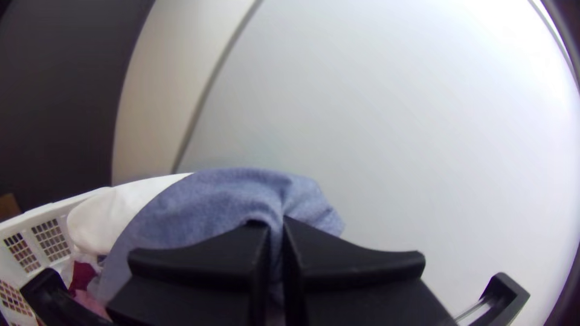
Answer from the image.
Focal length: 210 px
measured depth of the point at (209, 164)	57.8 centimetres
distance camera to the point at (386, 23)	29.9 centimetres
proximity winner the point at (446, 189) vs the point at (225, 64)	the point at (446, 189)
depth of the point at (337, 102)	39.3 centimetres
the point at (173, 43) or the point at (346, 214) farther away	the point at (173, 43)
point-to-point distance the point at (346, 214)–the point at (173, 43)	74.0 centimetres
